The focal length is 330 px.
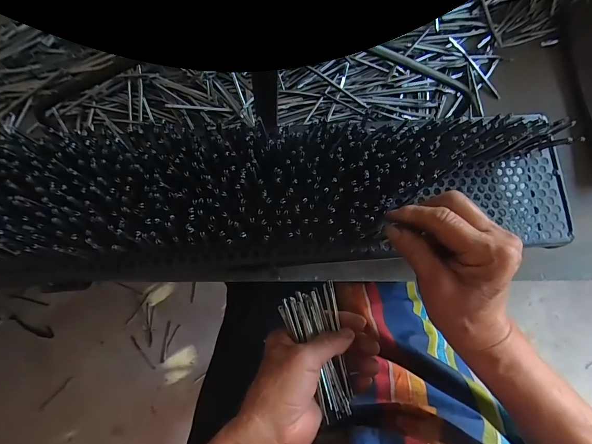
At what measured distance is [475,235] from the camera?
223 mm

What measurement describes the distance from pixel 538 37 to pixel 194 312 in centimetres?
90.5

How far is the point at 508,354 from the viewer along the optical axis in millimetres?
236

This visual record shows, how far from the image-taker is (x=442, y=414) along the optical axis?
12.85 inches

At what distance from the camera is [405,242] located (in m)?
0.25

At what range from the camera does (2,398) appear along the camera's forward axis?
0.83 metres

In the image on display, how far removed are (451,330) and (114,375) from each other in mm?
927

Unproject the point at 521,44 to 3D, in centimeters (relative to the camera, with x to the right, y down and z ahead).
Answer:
(31.0, -24.3, 45.7)

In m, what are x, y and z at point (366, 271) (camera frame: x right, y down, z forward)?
(0.086, 0.060, 0.404)

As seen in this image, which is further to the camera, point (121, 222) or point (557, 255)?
point (557, 255)

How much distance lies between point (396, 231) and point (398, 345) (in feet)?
0.60

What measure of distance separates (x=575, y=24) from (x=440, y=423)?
53.9 centimetres

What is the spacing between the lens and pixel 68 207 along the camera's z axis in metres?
0.28

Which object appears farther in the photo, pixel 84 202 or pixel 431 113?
pixel 431 113

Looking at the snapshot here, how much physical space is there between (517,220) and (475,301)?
0.17 m

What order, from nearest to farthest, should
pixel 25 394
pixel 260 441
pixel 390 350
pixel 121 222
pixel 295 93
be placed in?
1. pixel 260 441
2. pixel 121 222
3. pixel 390 350
4. pixel 295 93
5. pixel 25 394

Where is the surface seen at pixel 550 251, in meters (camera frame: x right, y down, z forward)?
(0.328, 0.038, 0.428)

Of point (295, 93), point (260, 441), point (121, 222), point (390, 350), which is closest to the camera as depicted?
point (260, 441)

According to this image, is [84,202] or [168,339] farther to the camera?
[168,339]

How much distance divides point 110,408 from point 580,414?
3.277 feet

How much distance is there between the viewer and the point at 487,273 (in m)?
0.22

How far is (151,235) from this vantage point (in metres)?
0.28

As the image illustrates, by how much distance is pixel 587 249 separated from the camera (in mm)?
429
